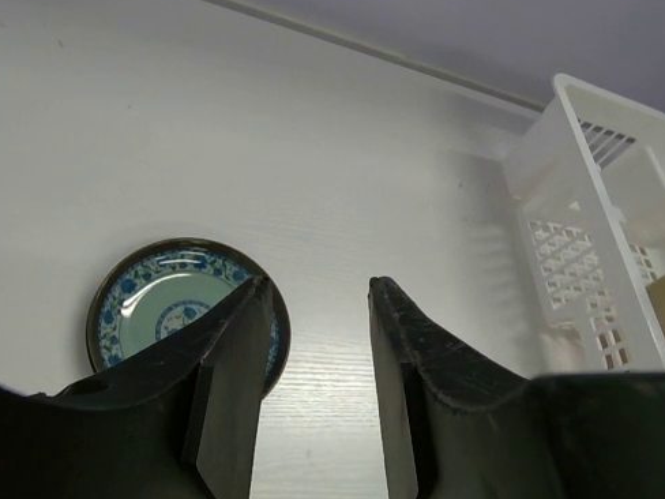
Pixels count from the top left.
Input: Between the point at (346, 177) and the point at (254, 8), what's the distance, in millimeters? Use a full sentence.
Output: distance from the point at (346, 177) to the point at (254, 8) is roughly 274 millimeters
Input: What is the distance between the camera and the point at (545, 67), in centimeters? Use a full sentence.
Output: The point at (545, 67) is at a depth of 80.2 centimeters.
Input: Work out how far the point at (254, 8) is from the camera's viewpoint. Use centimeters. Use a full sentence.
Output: From the lens, the point at (254, 8) is about 67.0 centimeters away.
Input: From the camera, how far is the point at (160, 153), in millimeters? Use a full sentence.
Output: The distance between the lens and the point at (160, 153) is 493 millimeters.
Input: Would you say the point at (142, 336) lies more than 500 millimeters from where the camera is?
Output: Nope.
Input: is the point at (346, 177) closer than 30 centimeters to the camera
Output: Nope.
